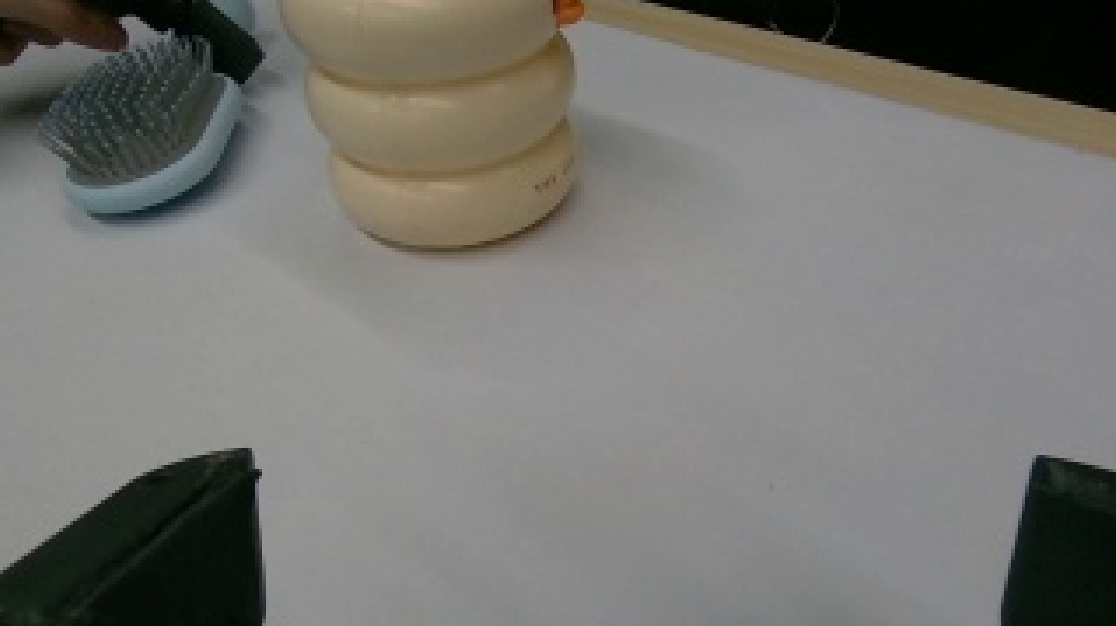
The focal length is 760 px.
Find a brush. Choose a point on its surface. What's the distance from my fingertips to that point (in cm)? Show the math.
Where the fingertips would meet: at (615, 460), depth ~ 11.2 cm
Brush: at (141, 120), depth ~ 34.6 cm
Ahead = object depth - fingertip depth = 34.6 - 11.2 = 23.4 cm
Right of the fingertips ~ -19.8 cm
Down from the fingertips ~ -14.2 cm
Total distance = sqrt(ahead**2 + right**2 + down**2) = sqrt(23.4**2 + (-19.8)**2 + (-14.2)**2) = 33.8 cm
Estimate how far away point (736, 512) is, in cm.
20.5
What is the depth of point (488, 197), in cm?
28.2
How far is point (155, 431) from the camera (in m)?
0.241
